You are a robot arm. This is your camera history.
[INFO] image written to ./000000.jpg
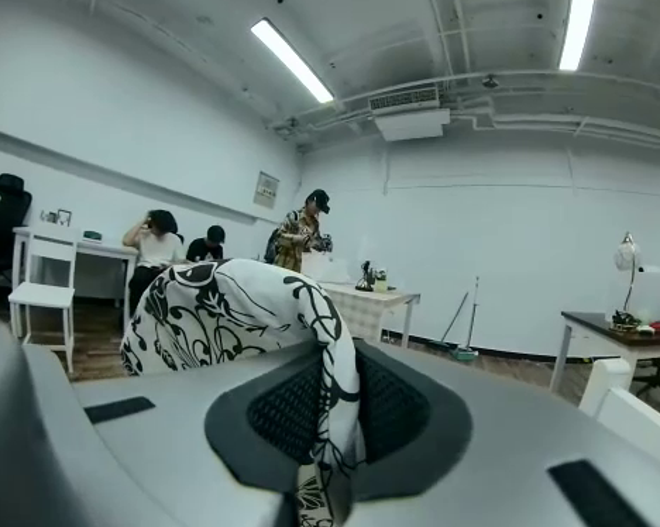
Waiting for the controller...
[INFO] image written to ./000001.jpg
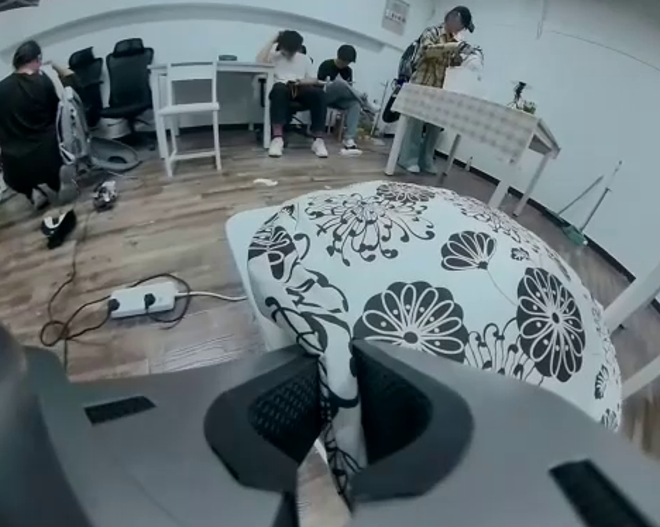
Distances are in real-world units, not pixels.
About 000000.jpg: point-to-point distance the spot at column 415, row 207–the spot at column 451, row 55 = 2.09 metres
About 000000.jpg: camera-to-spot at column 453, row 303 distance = 2.42 metres
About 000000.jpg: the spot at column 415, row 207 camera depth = 2.73 metres
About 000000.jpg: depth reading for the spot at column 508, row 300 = 2.04 metres
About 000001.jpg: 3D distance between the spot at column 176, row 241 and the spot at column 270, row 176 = 0.78 metres
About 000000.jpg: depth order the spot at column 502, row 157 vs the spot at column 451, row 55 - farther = the spot at column 502, row 157
